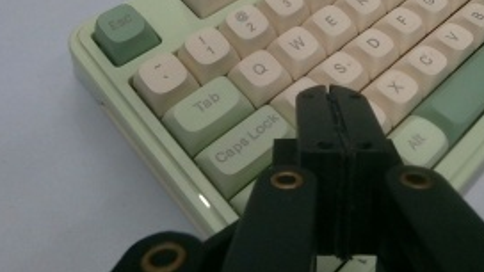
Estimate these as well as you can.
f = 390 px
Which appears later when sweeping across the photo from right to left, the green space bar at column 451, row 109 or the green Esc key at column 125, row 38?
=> the green Esc key
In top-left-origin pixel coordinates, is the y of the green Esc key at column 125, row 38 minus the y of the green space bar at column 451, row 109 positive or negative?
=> negative
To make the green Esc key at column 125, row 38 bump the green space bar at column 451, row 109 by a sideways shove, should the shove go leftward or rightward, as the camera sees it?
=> rightward
